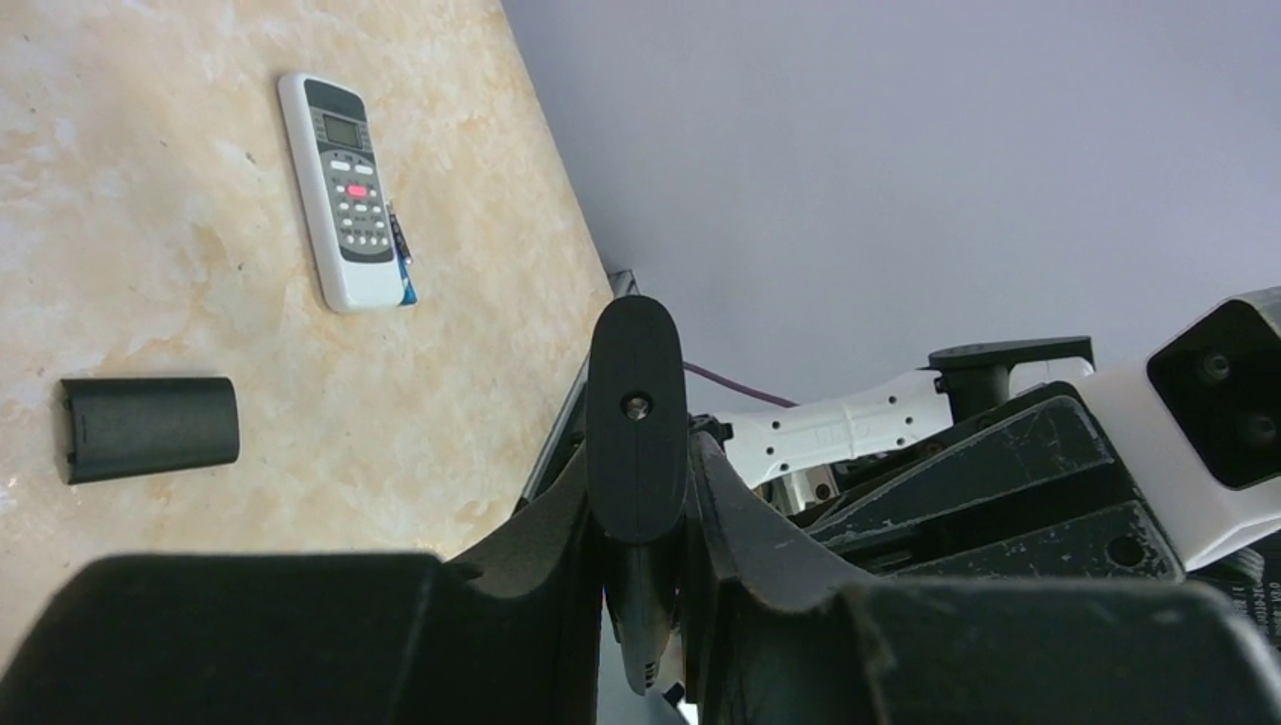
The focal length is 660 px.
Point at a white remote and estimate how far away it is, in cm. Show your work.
Position in the image: (327, 120)
Edge pixels: (317, 77), (367, 309)
Span in the image = sqrt((367 - 317)**2 + (309 - 77)**2) = 237 px
True span ~ 13.2 cm
Distance from the camera = focal length * true span / span in the image = 660 * 13.2 / 237 = 36.8 cm
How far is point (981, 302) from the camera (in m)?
0.77
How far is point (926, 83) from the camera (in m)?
0.64
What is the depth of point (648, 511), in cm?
8.7
